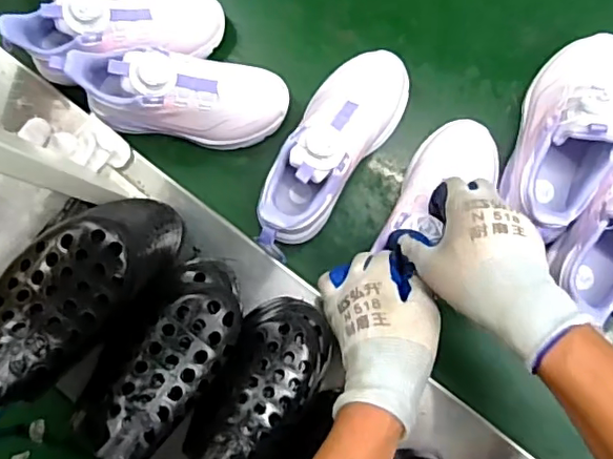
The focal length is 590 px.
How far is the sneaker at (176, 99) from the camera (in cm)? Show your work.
Edge pixels: (62, 70), (288, 109)
Real span across the view: about 23.6 cm
Span in the image = sqrt((288 - 62)^2 + (109 - 70)^2) = 229 px
Distance = focal length * real span / span in the image = 590 * 23.6 / 229 = 60.8 cm
